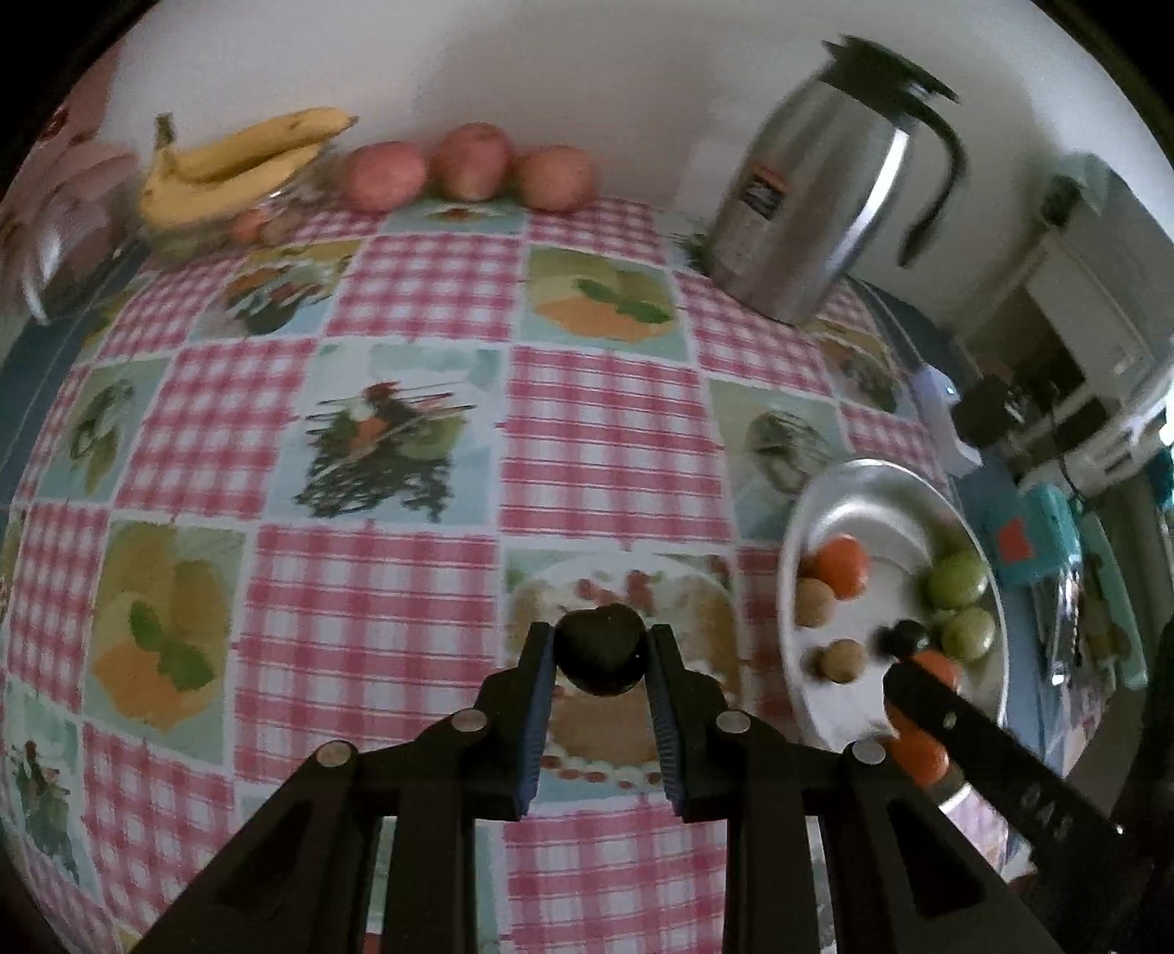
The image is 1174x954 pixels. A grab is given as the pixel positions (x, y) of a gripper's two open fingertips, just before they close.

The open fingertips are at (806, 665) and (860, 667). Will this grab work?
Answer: Yes

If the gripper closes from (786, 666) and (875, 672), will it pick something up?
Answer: Yes

